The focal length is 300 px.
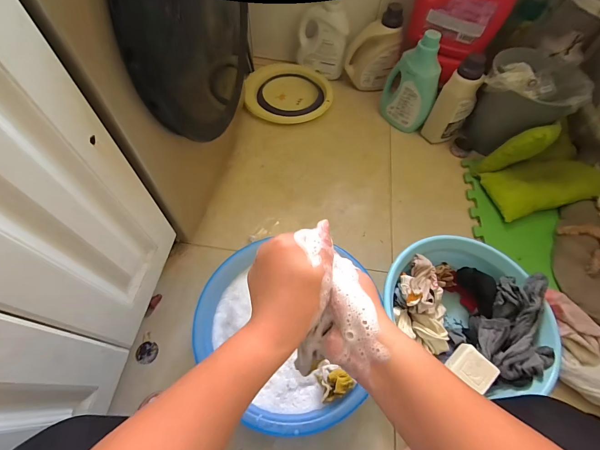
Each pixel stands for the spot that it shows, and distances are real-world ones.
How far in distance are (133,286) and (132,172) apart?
0.672 feet

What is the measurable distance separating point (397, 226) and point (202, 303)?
0.56 meters

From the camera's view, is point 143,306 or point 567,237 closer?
point 143,306

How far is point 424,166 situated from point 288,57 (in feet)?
2.17

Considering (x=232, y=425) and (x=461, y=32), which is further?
(x=461, y=32)

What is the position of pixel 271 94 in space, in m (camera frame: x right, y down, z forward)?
(-0.100, -0.471, 1.082)

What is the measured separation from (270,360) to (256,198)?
2.205ft

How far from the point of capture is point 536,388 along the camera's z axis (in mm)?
570

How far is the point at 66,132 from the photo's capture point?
1.165 ft

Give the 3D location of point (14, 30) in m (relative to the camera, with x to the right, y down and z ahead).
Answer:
(-0.260, -0.178, 0.277)

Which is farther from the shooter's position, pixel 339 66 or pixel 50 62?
pixel 339 66

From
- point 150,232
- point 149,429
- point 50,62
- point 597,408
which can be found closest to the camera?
point 149,429

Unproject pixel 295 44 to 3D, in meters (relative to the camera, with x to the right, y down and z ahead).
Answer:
(-0.016, -0.674, 1.116)

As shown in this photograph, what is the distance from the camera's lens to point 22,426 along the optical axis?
0.36 m

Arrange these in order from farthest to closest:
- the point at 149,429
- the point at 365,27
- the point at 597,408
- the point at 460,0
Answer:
1. the point at 365,27
2. the point at 460,0
3. the point at 597,408
4. the point at 149,429

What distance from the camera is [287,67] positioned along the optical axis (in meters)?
1.11

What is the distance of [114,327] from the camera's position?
0.50m

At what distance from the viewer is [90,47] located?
36.2 centimetres

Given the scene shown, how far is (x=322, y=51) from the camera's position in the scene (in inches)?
42.01

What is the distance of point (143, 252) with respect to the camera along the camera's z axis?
56.8 cm

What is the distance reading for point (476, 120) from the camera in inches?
37.76

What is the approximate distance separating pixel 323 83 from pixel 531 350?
979mm

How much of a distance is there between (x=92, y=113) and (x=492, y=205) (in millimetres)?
971
